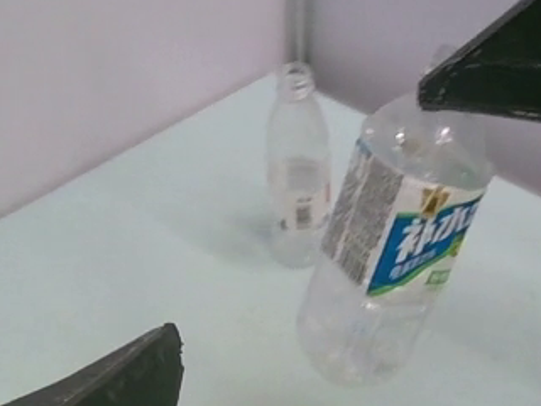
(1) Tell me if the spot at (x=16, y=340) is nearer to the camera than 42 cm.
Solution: No.
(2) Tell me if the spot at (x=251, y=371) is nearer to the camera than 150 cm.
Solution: Yes.
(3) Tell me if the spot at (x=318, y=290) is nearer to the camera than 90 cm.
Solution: Yes.
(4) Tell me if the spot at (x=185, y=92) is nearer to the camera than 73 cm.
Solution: No.
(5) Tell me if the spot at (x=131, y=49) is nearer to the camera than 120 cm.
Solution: Yes.
